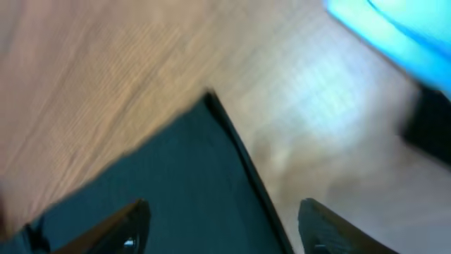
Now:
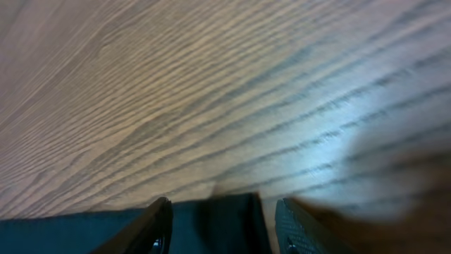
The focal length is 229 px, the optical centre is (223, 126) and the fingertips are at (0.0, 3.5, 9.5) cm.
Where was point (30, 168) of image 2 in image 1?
[62, 157]
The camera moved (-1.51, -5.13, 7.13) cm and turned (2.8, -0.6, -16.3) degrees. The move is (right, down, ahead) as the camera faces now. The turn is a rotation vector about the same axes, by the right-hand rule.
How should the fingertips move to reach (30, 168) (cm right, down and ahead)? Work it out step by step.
In image 1: (62, 157)
Lens distortion: small
Without the rotation = (62, 157) rotated by (-2.8, 0.6, 16.3) degrees = (61, 122)
Disparity in y = 122 − 168 = -46 px
Pixels from centre = 122 − 126 = -4 px
Depth = (focal length × move down − pixels from centre × move ahead) ÷ disparity = (229 × (-5.13) − (-4) × 7.13) ÷ (-46) = (-1174.77 − (-28.52)) ÷ (-46) = -1146.25 ÷ (-46) = 24.9 cm
Right of the camera ≈ -21.2 cm
Down from the camera ≈ 4.7 cm
From the fingertips = (right, down, depth) − fingertips = (-21.2, 4.7, 24.9) − (0.0, 3.5, 9.5) = (-21.2, 1.2, 15.4) cm
Would the fingertips close on that exact spot? no
